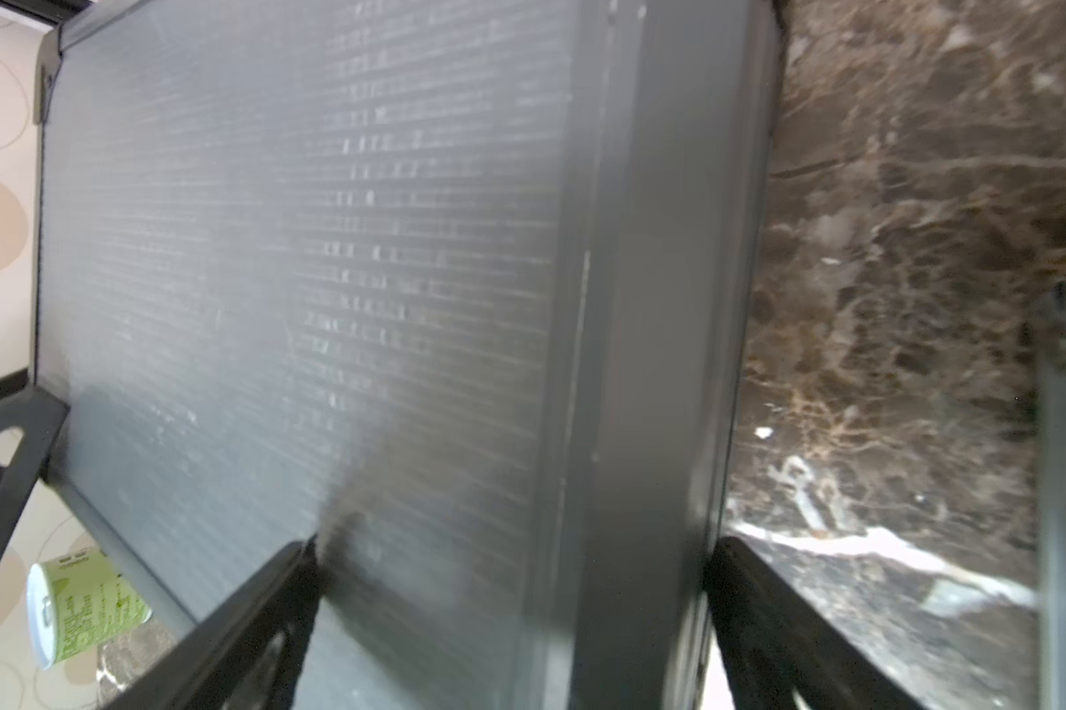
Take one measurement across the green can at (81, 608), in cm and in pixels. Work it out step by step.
True size ≈ 7.2 cm
Opposite edges: (58, 558), (98, 643)
Apparent size = √((98 − 58)² + (643 − 558)²) = 94 px
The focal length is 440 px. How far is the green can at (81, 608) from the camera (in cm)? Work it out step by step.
Distance = focal length × true size / apparent size = 440 × 7.2 / 94 = 33.7 cm
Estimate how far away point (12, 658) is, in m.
0.46
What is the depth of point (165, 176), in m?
0.14
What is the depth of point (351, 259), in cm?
9.0
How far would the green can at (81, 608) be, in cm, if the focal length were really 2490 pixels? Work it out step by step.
Distance = focal length × true size / apparent size = 2490 × 7.2 / 94 = 190.7 cm
